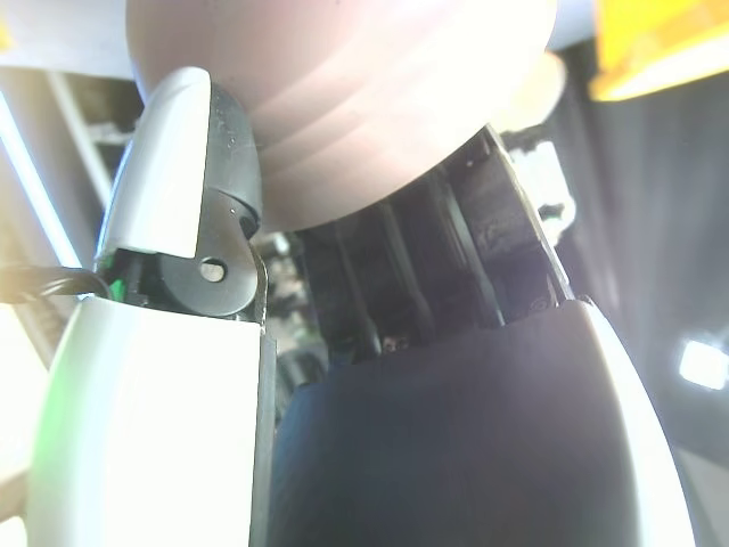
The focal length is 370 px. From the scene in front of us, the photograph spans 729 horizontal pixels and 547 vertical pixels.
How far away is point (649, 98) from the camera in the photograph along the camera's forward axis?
67.9 cm
